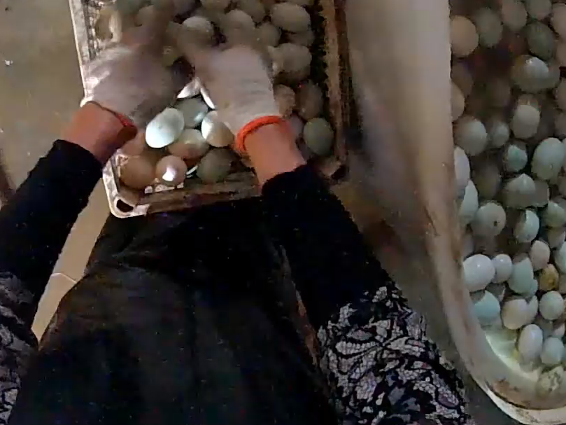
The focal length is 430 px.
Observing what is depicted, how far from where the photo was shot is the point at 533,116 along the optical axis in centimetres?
43.3

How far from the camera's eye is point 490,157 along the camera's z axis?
16.66 inches

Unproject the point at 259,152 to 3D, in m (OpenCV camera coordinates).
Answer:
(-0.021, -0.054, 0.388)

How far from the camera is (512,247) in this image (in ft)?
1.57

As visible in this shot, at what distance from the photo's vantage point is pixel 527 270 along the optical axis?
1.647 ft

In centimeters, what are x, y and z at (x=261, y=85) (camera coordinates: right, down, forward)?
(-1.6, -12.0, 39.3)

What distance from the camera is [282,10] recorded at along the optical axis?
1.623 feet

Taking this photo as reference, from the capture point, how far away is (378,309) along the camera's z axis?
325 millimetres

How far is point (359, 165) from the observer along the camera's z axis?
21.34 inches

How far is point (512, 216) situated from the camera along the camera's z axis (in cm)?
45.9

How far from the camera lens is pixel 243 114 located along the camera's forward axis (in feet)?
1.25
